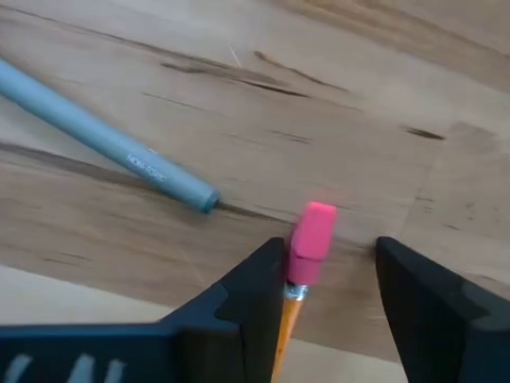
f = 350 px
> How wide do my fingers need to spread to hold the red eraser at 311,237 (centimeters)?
1.2 cm
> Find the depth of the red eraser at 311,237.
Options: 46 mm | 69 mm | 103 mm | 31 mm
103 mm
